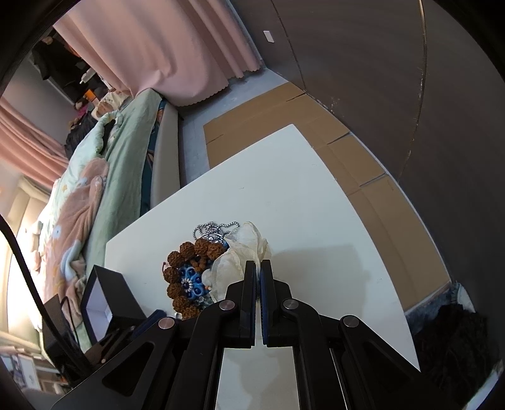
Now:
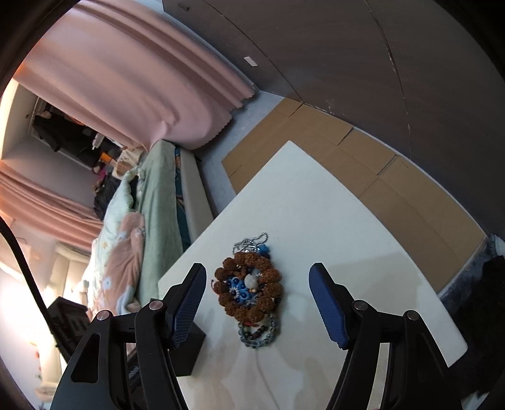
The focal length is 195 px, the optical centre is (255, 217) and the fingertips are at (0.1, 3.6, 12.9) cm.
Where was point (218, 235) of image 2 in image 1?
[182, 206]
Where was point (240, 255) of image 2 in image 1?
[202, 243]
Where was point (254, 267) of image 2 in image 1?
[215, 260]
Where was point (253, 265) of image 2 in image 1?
[215, 259]
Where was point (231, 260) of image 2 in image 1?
[191, 247]
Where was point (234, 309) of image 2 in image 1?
[184, 307]
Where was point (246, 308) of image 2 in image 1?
[198, 308]
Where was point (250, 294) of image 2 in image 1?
[205, 290]
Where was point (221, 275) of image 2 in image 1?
[175, 261]
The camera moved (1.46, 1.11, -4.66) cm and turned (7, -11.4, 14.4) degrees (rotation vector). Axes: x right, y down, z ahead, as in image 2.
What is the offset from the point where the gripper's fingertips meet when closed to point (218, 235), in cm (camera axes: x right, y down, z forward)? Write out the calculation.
Match in image 1: (182, 206)
Lens distortion: small
Corrected for the turn = (182, 206) rotated by (-7, 11.4, -14.4) degrees = (226, 243)
Parallax in x = 226 - 218 = 8 px, too small to triangulate
Estimated depth ~ 33.4 cm
Right of the camera = (x - centre x) * depth / focal length = (218 - 255) * 33.4 / 195 = -6.3 cm
Down from the camera = (y - centre y) * depth / focal length = (235 - 217) * 33.4 / 195 = 3.1 cm
Offset = (right, down, depth) - fingertips = (-6.3, 3.1, 33.4) - (0.1, 3.6, 12.9) = (-6.4, -0.5, 20.5) cm
Between the fingers? no
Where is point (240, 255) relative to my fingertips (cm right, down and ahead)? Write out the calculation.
Match in image 1: (202, 243)
Lens distortion: small
Corrected for the turn = (202, 243) rotated by (-7, 11.4, -14.4) degrees = (252, 274)
Parallax in y = 274 - 255 = 19 px
Pixels from centre = 274 - 217 = 57 px
Depth = (focal length * move down - pixels from centre * move ahead) / parallax = (195 * 1.11 - 57 * (-4.66)) / 19 = (216.45 - (-265.62)) / 19 = 482.07 / 19 = 25.4 cm
Right of the camera = (x - centre x) * depth / focal length = (240 - 255) * 25.4 / 195 = -2.0 cm
Down from the camera = (y - centre y) * depth / focal length = (255 - 217) * 25.4 / 195 = 4.9 cm
Offset = (right, down, depth) - fingertips = (-2.0, 4.9, 25.4) - (0.1, 3.6, 12.9) = (-2.1, 1.3, 12.5) cm
Between the fingers? no
